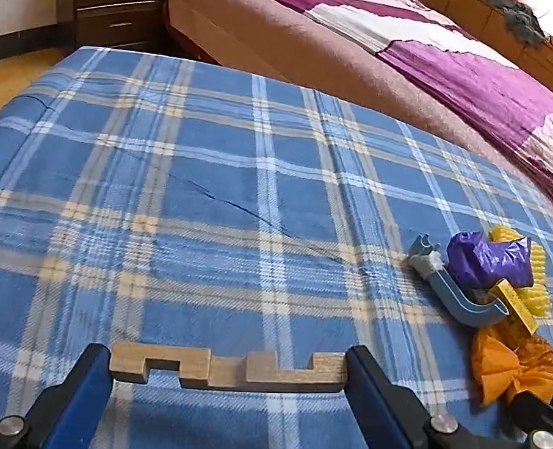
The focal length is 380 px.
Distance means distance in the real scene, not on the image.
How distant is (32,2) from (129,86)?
1613mm

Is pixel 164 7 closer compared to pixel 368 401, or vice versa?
pixel 368 401

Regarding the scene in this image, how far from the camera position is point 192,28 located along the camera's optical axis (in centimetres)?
127.8

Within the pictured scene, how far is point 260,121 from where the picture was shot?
0.286 m

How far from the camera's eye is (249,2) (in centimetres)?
105.9

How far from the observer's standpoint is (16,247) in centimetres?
14.9

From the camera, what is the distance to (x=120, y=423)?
117mm

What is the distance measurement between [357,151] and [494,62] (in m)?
1.662

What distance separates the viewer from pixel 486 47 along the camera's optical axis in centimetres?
179.6

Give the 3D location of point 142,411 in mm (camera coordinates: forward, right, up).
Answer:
(123, -50, -71)

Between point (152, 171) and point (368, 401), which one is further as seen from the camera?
point (152, 171)

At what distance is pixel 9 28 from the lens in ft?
3.971

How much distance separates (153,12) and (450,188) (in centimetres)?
151.0

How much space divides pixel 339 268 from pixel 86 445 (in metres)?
0.157

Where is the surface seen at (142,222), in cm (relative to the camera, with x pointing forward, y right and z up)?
(18.5, -6.9, 0.1)

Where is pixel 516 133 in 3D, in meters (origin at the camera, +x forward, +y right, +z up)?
(0.709, 0.550, 0.213)

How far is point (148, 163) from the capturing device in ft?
0.709

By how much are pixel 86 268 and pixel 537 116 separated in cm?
126.6

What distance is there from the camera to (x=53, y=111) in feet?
0.736

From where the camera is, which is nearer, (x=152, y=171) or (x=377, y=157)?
(x=152, y=171)

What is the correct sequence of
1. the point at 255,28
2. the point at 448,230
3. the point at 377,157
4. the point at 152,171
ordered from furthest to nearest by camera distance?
the point at 255,28
the point at 377,157
the point at 448,230
the point at 152,171

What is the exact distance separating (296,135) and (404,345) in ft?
0.574

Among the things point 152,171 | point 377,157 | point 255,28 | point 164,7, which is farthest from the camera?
point 164,7
